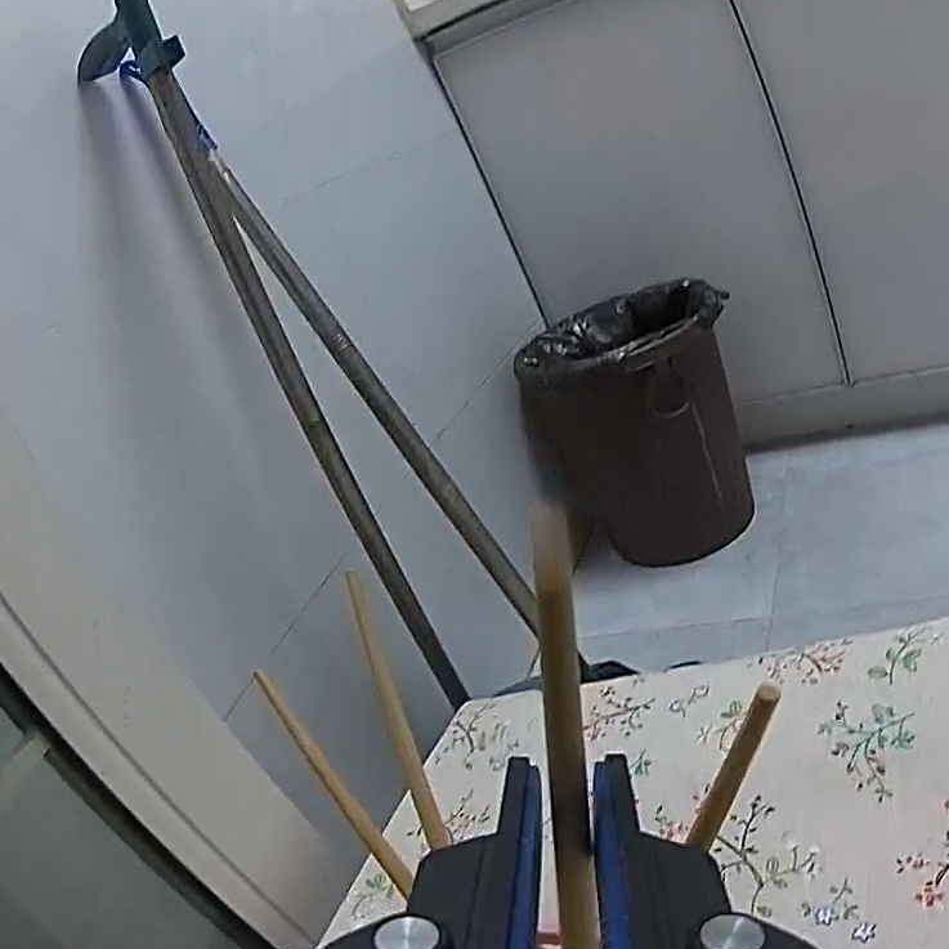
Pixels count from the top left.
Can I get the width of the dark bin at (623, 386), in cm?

About 23.2 centimetres.

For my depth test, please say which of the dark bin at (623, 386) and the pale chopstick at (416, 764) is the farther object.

The dark bin.

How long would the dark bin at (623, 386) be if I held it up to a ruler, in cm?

About 36.2 centimetres.

